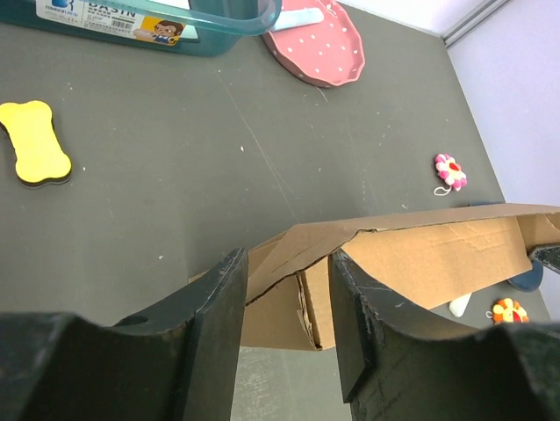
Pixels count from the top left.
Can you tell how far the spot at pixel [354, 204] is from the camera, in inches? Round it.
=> 19
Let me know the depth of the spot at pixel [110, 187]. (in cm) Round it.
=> 32
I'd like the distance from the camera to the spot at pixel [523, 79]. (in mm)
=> 707
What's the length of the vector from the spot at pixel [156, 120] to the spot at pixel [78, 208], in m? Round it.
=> 0.12
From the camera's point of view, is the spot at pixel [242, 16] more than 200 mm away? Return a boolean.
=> true
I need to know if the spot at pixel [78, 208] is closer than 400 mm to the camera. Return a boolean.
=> true
